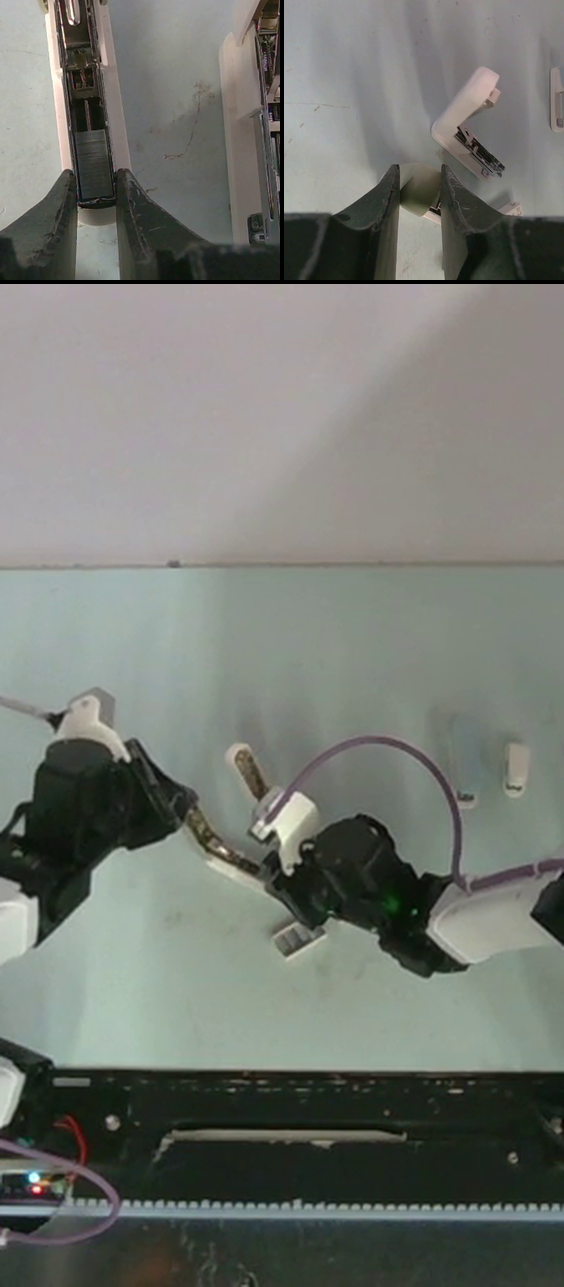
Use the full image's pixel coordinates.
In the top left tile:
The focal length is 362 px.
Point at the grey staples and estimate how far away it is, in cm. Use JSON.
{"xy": [94, 156], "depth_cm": 13.8}
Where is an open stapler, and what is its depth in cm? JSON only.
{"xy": [77, 26], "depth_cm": 13.4}
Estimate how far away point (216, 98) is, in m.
0.170
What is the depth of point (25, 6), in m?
0.177
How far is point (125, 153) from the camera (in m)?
0.147
